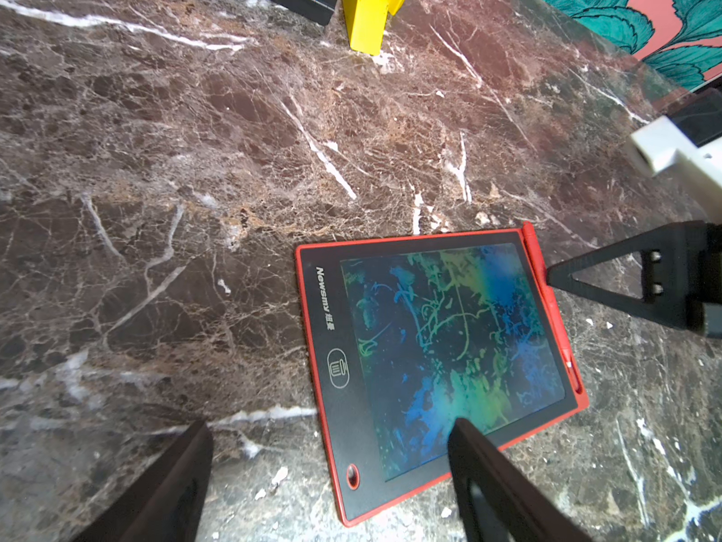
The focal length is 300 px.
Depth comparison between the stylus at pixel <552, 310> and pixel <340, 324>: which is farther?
stylus at pixel <552, 310>
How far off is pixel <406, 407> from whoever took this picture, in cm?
18.9
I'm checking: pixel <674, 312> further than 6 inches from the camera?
yep
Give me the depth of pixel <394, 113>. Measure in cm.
25.8
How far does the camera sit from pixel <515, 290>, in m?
0.261
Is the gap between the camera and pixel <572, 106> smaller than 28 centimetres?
nope
